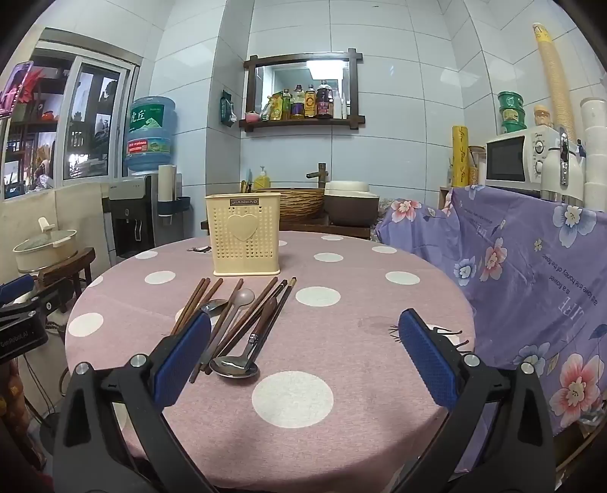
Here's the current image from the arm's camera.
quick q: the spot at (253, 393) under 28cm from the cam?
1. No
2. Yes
2
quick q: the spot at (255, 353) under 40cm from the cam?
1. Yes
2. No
1
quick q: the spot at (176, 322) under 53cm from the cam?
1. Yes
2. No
1
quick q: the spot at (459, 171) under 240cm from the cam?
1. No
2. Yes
2
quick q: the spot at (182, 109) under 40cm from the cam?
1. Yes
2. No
2
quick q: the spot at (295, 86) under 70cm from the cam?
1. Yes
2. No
2
